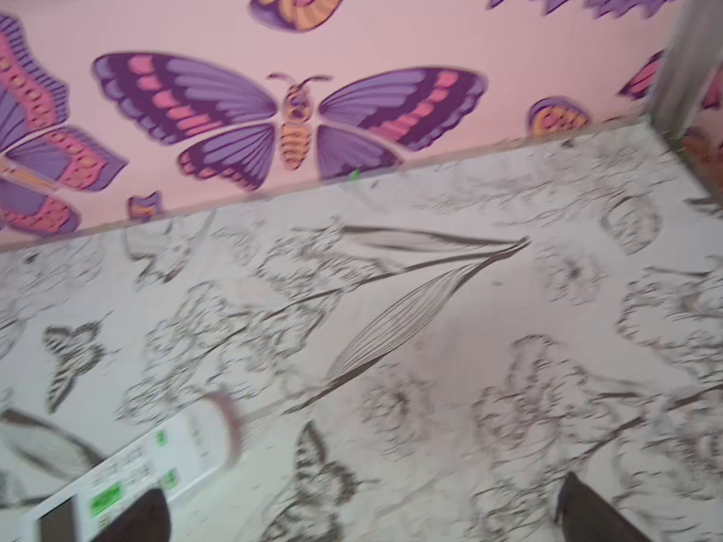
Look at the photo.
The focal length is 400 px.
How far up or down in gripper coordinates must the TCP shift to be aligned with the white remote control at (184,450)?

down by 15.2cm

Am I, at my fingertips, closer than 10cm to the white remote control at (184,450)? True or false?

false

